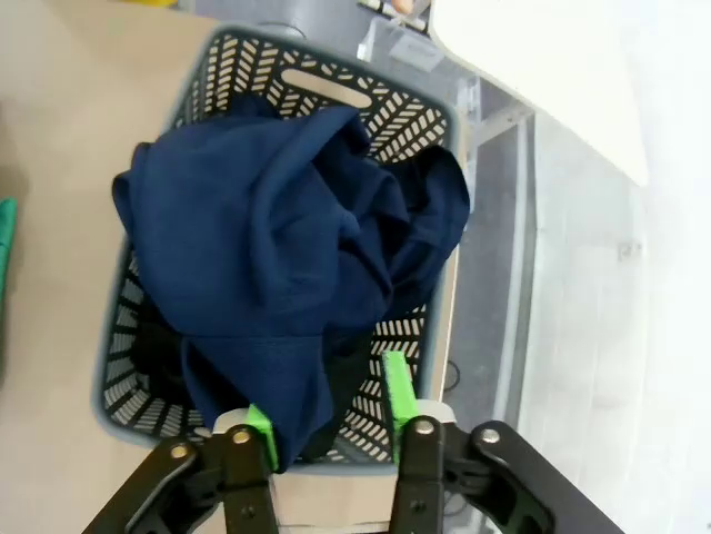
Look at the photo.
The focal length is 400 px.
As far as I can tell, the spot at pixel (643, 488) is 868 millimetres from the camera.
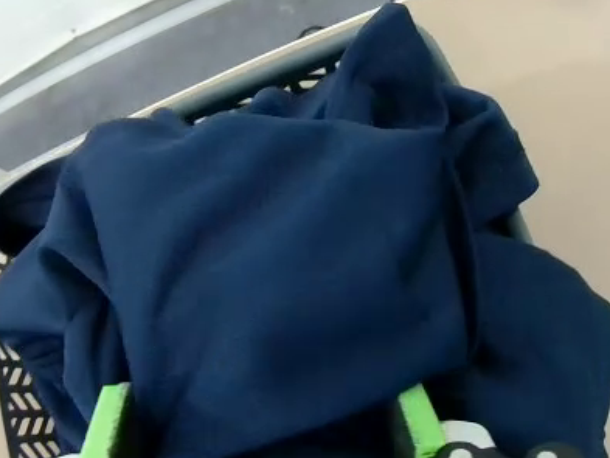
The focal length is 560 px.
As far as I can tell, the spot at pixel (323, 13) is 1430 millimetres from the camera.
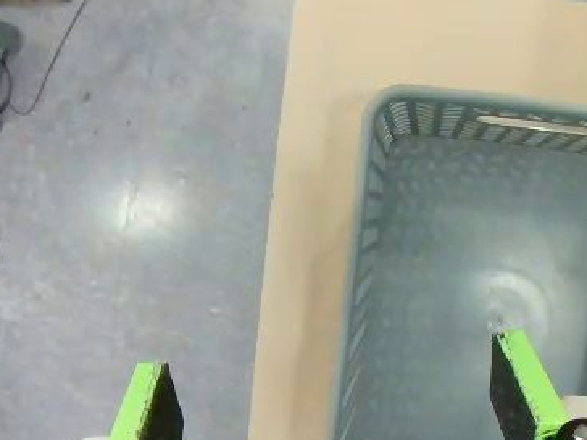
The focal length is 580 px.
As far as I can tell, the spot at pixel (178, 4) is 1421 millimetres from the camera.
